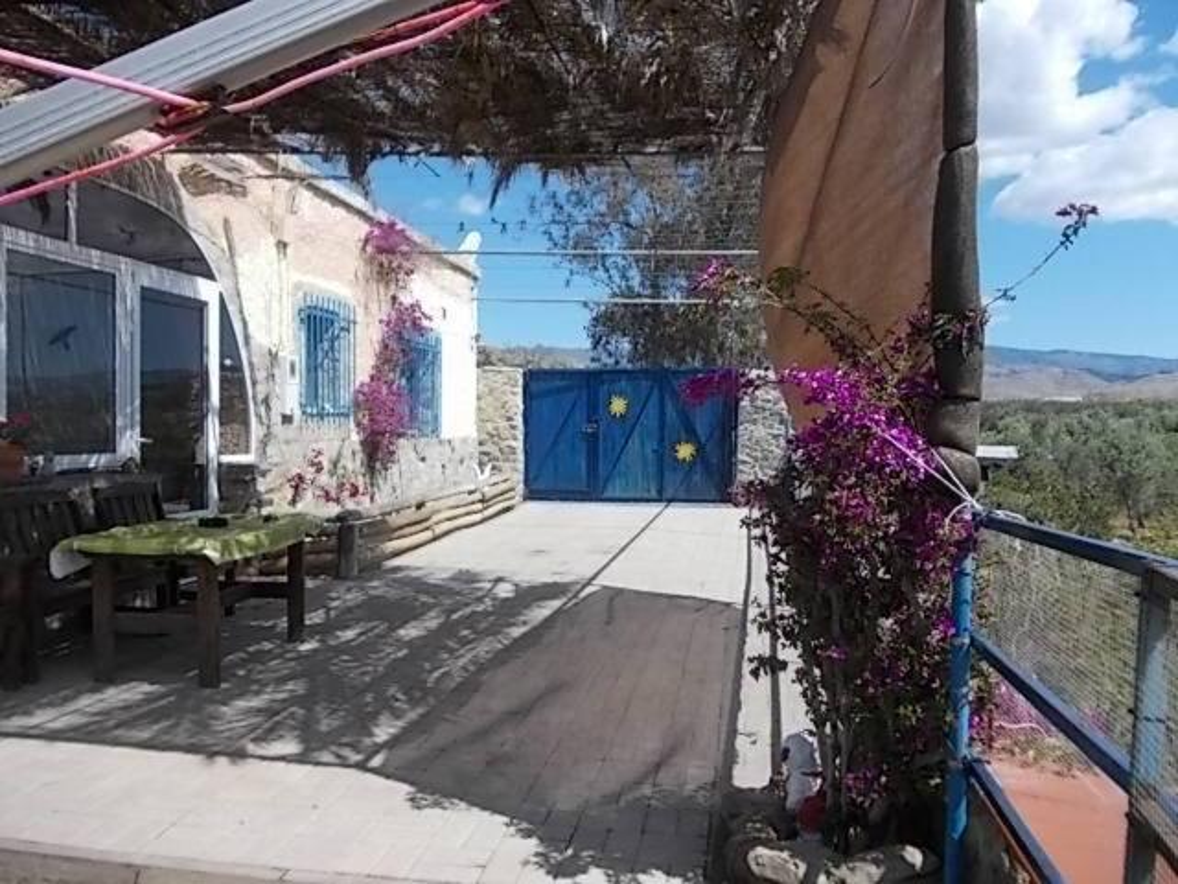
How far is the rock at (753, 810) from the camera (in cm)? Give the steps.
Endpoints: (722, 816), (793, 816)
Real size ~ 23.3 cm
Apparent size = 793 - 722 = 71 px
Focal length ~ 1060 px
Depth = focal length * real size / apparent size = 1060 * 23.3 / 71 = 347.9 cm
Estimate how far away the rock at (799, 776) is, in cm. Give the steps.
Endpoints: (792, 732), (798, 811)
Real size ~ 25.8 cm
Apparent size = sqrt((798 - 792)**2 + (811 - 732)**2) = 79 px
Depth = focal length * real size / apparent size = 1060 * 25.8 / 79 = 346.2 cm
